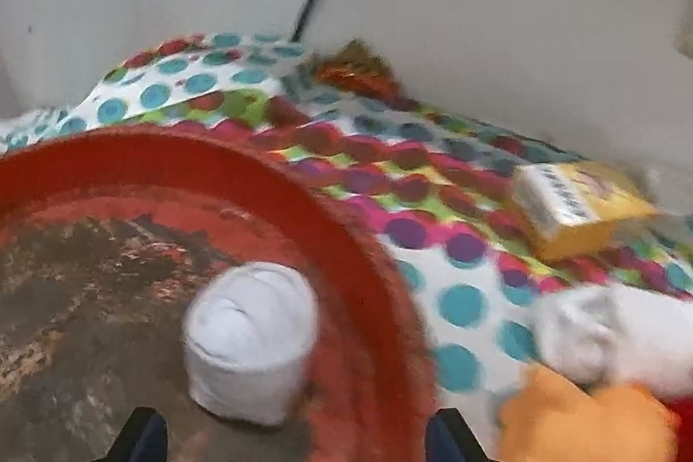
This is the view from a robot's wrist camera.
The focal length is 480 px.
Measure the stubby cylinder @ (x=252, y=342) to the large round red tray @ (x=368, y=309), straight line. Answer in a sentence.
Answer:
I get 6.0 centimetres.
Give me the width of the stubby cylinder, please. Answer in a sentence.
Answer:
That'd be about 4.6 centimetres.
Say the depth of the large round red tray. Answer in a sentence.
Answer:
It's 20.0 centimetres away.
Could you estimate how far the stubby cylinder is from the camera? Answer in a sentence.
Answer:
The stubby cylinder sits about 16.1 centimetres away.
